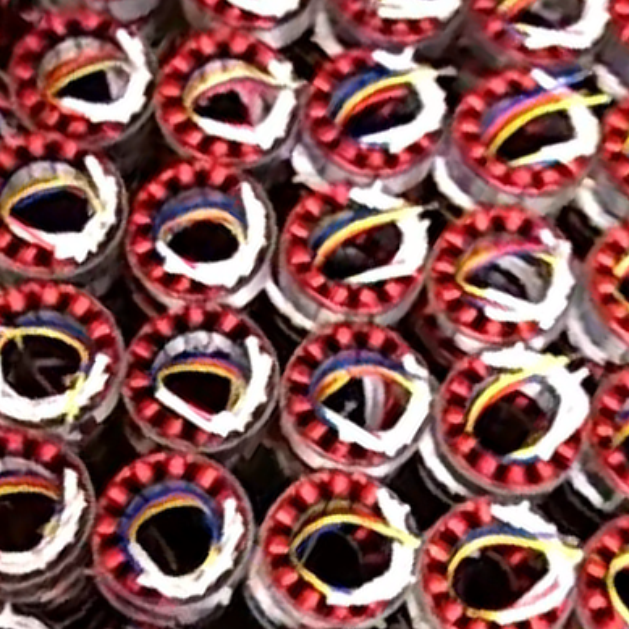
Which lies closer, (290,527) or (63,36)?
(290,527)

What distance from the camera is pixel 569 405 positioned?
707 millimetres

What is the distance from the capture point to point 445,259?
758 millimetres

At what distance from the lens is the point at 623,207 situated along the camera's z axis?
2.524 ft

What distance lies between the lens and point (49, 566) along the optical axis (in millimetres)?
656

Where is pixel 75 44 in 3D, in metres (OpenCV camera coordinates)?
(-0.146, -0.163, 0.787)

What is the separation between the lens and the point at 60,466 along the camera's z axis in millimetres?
693

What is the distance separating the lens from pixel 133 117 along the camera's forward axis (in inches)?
30.02

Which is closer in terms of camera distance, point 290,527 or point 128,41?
point 290,527

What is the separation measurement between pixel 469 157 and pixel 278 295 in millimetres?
140

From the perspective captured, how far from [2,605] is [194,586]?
0.125 m

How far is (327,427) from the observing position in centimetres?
69.7

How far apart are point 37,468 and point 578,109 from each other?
14.92 inches

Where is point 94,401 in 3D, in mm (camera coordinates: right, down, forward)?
(-125, 50, 710)

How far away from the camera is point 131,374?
28.09 inches

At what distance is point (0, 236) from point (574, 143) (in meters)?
0.340

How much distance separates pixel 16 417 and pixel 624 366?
13.93 inches

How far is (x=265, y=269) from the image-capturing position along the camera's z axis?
2.480ft

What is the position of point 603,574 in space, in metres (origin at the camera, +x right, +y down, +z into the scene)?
(0.164, 0.147, 0.699)

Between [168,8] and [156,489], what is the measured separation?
0.343 meters
